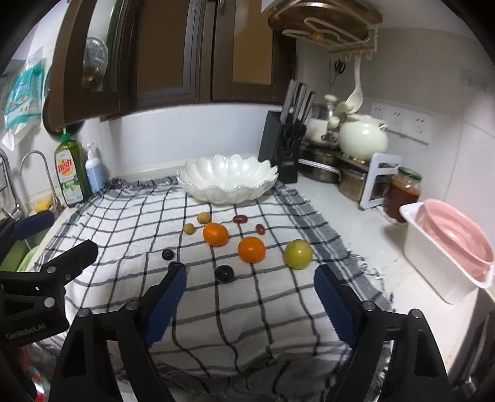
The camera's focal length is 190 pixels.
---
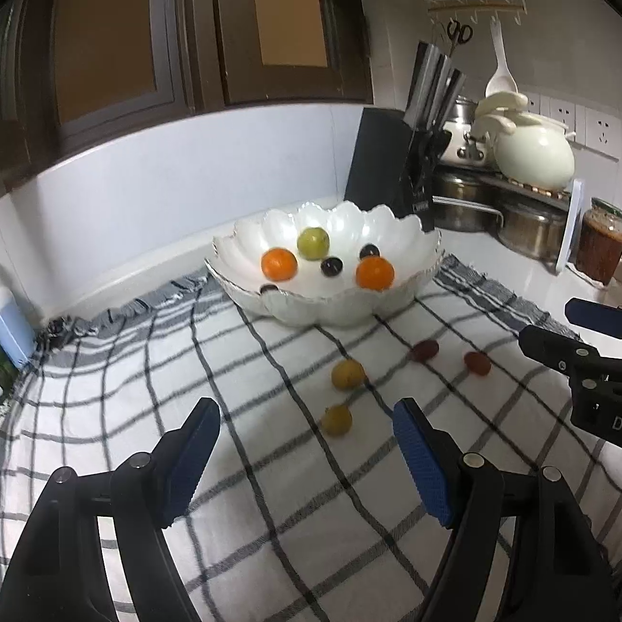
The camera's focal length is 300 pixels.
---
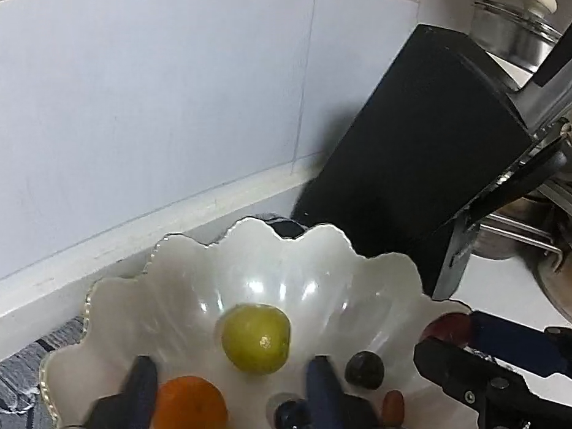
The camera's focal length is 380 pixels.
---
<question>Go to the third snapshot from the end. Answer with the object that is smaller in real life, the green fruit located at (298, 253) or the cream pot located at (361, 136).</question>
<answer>the green fruit</answer>
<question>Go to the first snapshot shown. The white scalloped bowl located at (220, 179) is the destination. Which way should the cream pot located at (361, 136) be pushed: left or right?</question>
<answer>left</answer>
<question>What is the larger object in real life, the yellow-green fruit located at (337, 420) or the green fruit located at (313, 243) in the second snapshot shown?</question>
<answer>the green fruit</answer>
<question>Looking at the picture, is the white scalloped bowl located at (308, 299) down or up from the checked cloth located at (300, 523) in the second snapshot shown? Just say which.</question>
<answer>up</answer>
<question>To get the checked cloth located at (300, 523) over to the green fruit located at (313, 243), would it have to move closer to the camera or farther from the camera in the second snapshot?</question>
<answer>farther</answer>
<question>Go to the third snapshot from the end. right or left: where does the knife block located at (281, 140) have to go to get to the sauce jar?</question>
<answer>right</answer>
